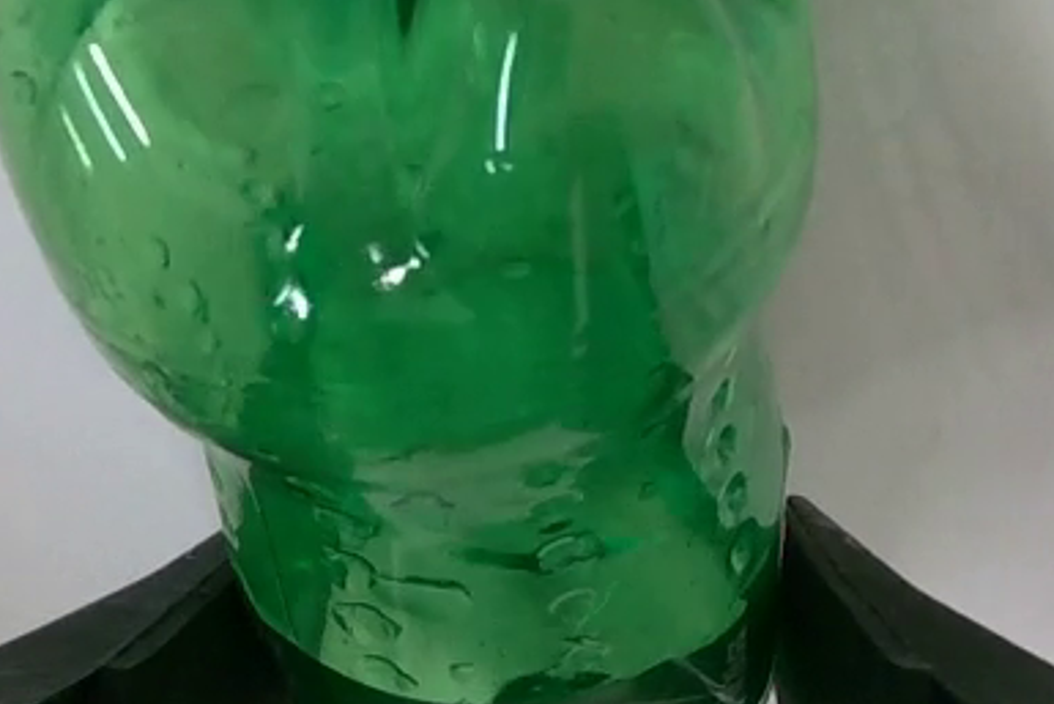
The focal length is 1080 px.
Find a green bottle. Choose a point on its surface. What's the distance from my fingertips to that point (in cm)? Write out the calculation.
Where the fingertips would meet: at (543, 514), depth ≈ 14.9 cm
Green bottle: at (401, 102), depth ≈ 6.8 cm
Ahead = object depth - fingertip depth = 6.8 - 14.9 = -8.1 cm
Right of the fingertips ≈ -0.6 cm
Down from the fingertips ≈ -3.6 cm
Total distance = sqrt(ahead^2 + right^2 + down^2) = sqrt((-8.1)^2 + (-0.6)^2 + (-3.6)^2) = 8.9 cm
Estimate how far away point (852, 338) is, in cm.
15.1
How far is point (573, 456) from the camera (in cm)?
8.6
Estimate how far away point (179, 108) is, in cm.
6.8
